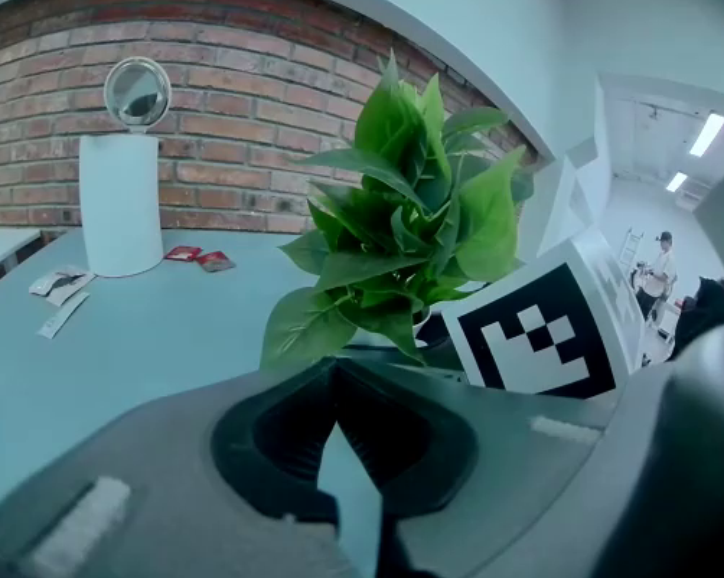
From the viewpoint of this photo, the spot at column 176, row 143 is 12.4 inches away.
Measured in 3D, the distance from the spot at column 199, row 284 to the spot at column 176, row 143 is 14.4 inches.
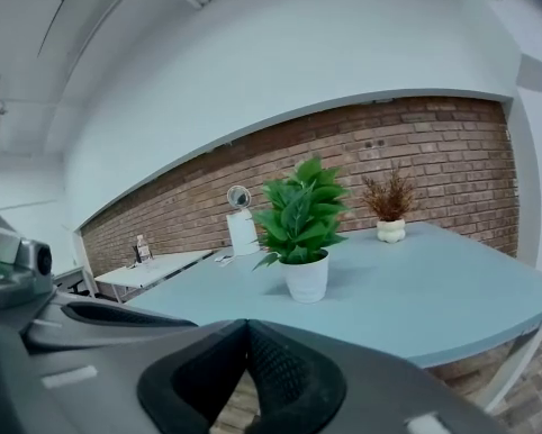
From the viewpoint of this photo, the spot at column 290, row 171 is 37.7 inches away.
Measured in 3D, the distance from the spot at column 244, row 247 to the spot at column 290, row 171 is 19.5 inches.
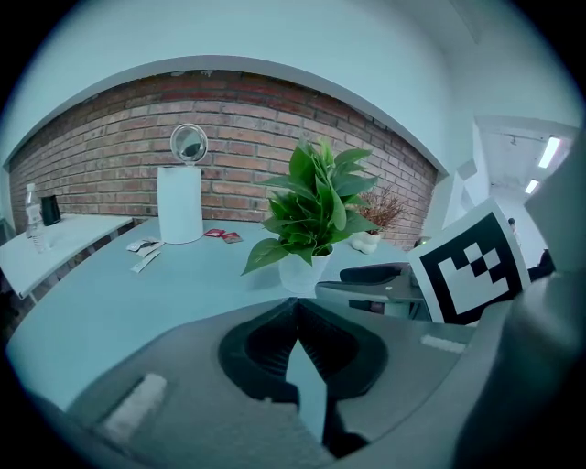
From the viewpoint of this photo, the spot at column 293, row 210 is 7.9 inches away.
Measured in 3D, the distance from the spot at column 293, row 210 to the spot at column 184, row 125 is 17.5 inches.
